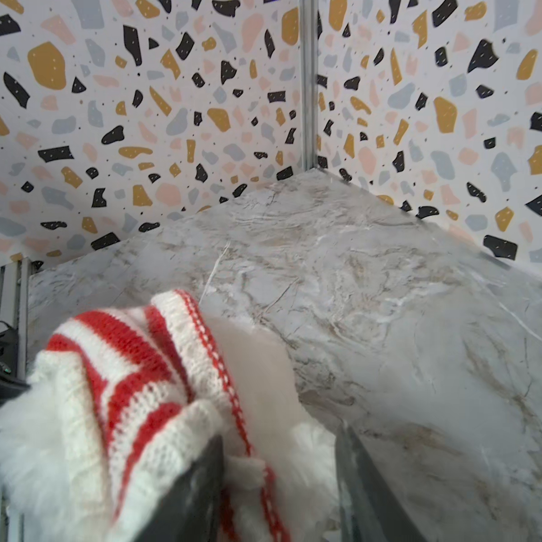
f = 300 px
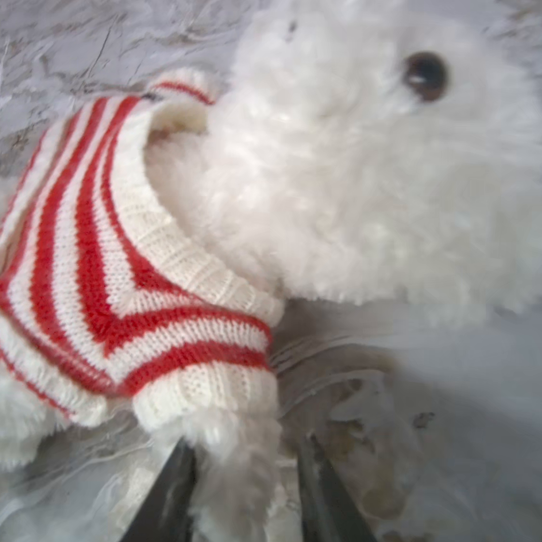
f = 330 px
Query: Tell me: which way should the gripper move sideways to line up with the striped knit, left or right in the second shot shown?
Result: Left
